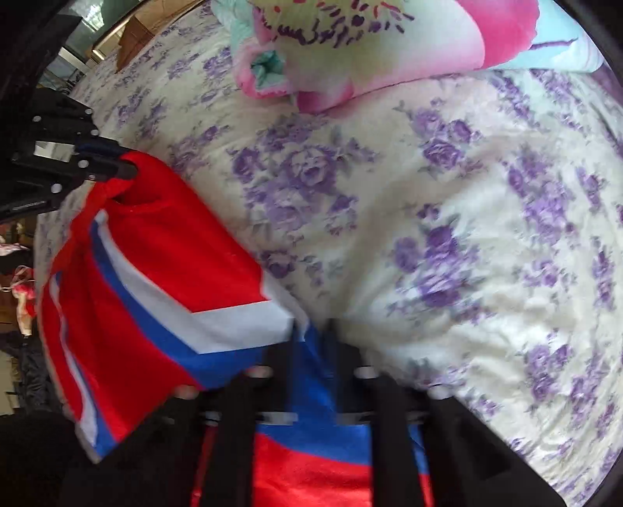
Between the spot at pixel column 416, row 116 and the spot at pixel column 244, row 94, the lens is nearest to the spot at pixel column 416, row 116.
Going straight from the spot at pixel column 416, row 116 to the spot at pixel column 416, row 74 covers 27 millimeters.
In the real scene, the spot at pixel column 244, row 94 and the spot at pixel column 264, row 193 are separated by 88 millimeters, point to point.
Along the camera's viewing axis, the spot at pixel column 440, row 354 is 102 millimeters out.
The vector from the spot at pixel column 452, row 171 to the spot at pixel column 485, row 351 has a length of 98 millimeters.
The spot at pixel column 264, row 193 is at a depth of 121 millimeters.
